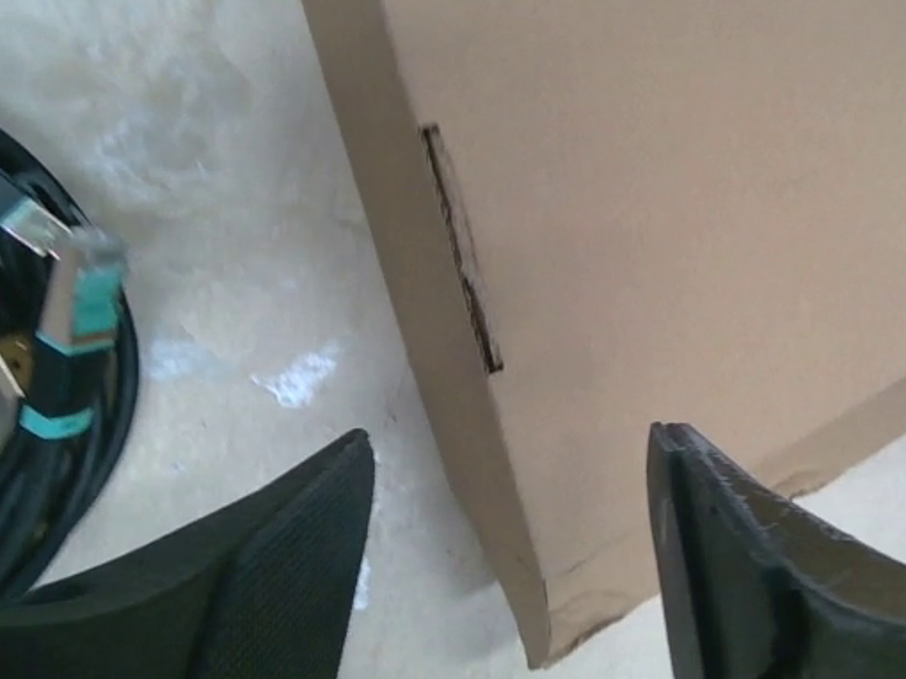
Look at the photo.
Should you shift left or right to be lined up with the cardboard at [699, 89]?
Relative to the gripper, the cardboard at [699, 89] is on the right.

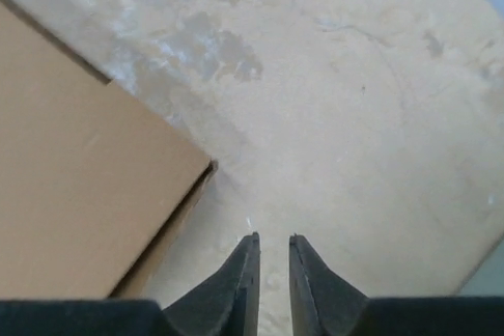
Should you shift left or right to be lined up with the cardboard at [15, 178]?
Relative to the gripper, the cardboard at [15, 178] is on the left.

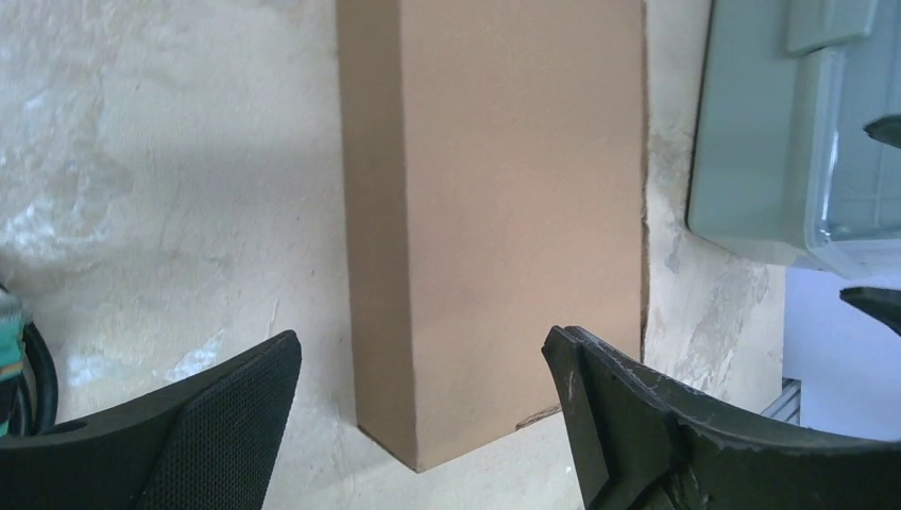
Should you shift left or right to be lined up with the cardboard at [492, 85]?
Relative to the gripper, the cardboard at [492, 85] is on the right.

